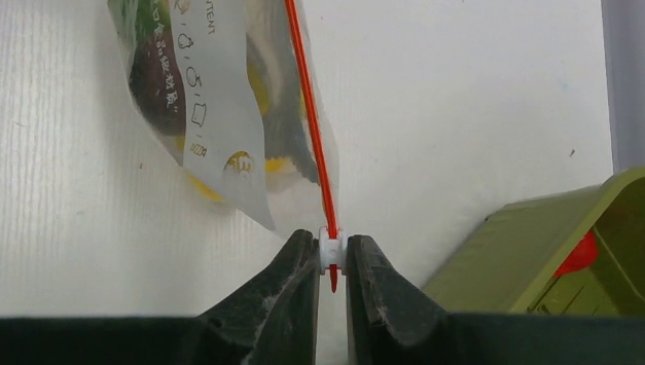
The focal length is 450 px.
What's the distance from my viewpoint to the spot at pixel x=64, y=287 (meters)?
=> 0.342 meters
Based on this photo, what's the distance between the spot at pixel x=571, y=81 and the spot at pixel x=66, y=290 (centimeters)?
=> 58.9 centimeters
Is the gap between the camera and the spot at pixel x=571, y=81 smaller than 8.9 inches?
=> nope
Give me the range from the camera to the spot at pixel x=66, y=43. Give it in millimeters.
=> 360 millimeters
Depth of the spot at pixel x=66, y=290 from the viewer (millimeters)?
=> 343 millimeters
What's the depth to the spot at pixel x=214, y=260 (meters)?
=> 0.381 meters
